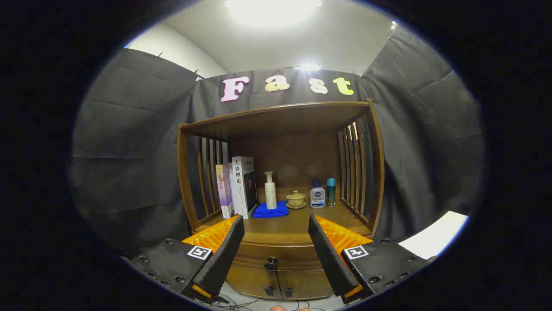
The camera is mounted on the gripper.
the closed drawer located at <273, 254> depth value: 0.292 m
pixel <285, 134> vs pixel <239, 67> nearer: Pixel <285, 134>
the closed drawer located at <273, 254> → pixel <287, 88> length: 1.347 m
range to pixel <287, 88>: 1.141 m
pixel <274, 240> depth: 0.324 m
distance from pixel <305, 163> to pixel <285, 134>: 0.175 m
